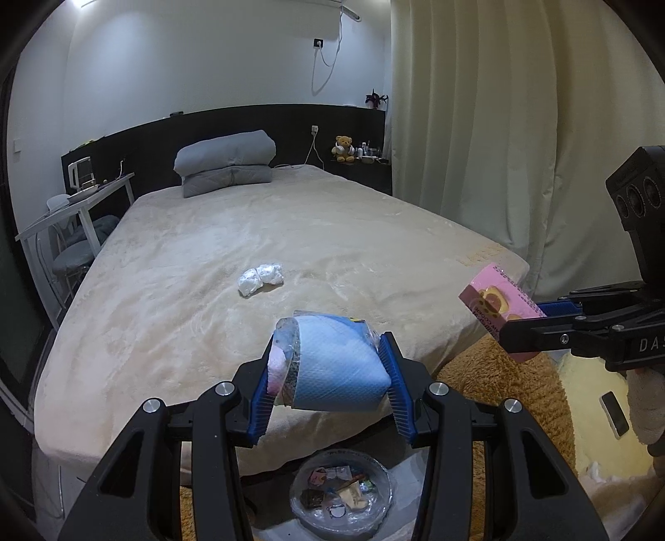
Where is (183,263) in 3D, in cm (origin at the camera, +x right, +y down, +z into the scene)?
(-43.7, -4.3, 65.7)

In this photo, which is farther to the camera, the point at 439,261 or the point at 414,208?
the point at 414,208

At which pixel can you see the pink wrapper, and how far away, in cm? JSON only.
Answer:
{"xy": [494, 299], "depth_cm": 12.5}

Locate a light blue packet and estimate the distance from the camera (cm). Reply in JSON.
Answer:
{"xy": [341, 366], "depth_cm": 8.8}

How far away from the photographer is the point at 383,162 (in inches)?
87.79

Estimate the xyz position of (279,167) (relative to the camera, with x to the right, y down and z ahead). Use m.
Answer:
(-0.461, -0.926, 1.995)

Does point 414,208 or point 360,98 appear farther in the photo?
point 360,98

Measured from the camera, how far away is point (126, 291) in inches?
20.59

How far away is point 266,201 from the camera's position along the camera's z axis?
1173mm

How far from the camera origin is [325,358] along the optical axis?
87mm

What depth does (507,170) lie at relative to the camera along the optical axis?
1.057 m

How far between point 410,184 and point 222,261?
1.900 meters

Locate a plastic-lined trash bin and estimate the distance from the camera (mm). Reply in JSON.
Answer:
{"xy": [341, 491], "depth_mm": 530}

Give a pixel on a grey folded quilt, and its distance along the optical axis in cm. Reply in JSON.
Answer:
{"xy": [226, 160], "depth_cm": 141.9}

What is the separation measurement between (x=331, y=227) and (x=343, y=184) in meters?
0.691

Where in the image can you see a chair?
(70,217)

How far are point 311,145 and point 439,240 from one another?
1720 millimetres

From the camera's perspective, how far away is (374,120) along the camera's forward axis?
7.241 feet

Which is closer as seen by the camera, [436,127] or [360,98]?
[436,127]

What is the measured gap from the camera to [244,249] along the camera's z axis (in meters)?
0.717

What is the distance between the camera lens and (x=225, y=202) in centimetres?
118.8

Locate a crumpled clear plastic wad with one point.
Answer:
[259, 279]

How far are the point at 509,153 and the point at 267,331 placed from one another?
141.6cm
